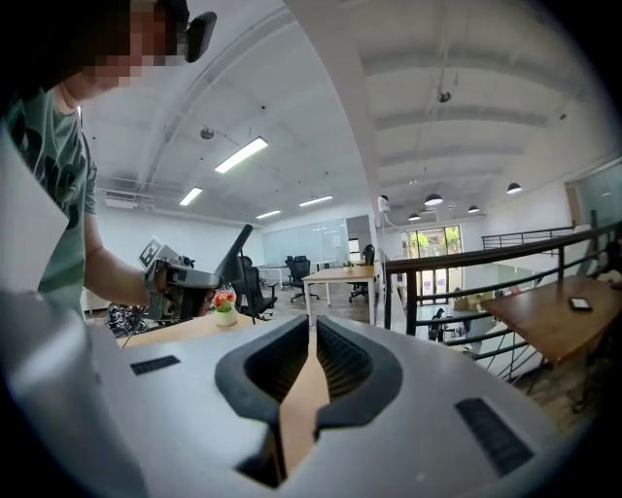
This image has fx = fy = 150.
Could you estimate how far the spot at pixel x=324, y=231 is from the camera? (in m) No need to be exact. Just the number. 5.94
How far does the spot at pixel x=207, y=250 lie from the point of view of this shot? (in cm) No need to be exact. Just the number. 502
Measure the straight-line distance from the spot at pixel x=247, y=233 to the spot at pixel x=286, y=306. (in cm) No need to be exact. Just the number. 281
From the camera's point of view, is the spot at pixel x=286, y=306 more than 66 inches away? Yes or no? Yes.
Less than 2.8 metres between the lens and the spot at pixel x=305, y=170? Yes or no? No.
